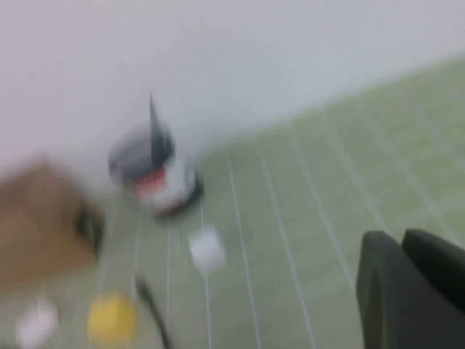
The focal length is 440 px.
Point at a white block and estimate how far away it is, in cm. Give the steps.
Position in the image: (205, 245)
Edge pixels: (192, 257), (221, 243)
Size in pixels = √((221 - 192)² + (257 - 243)²) = 32 px
Real size ≈ 3.6 cm
Depth = focal length · real size / size in pixels = 440 · 3.6 / 32 = 49.5 cm
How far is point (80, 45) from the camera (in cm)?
54.6
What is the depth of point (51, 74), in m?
0.573
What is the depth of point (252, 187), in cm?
54.3
